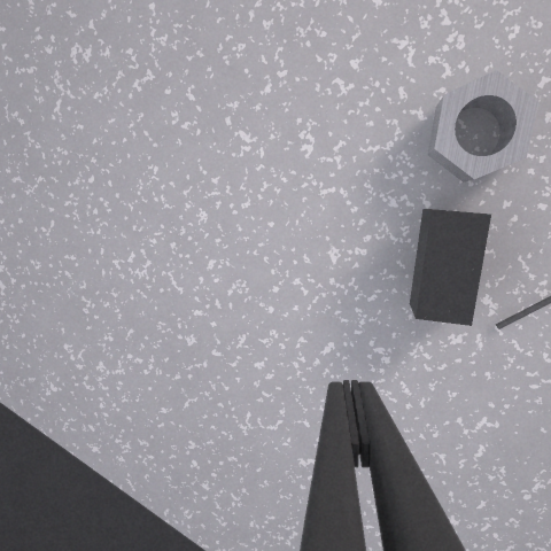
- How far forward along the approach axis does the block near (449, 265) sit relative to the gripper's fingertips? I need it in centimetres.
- Still 4.7cm.
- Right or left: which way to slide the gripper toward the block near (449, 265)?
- I'd say right.
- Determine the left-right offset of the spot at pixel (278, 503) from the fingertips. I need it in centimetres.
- For the spot at pixel (278, 503): 3.6cm left.
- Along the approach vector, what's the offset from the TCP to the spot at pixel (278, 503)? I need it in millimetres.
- Something like 79mm.
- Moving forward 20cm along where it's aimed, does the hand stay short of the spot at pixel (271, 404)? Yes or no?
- no
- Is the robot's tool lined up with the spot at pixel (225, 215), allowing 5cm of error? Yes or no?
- no
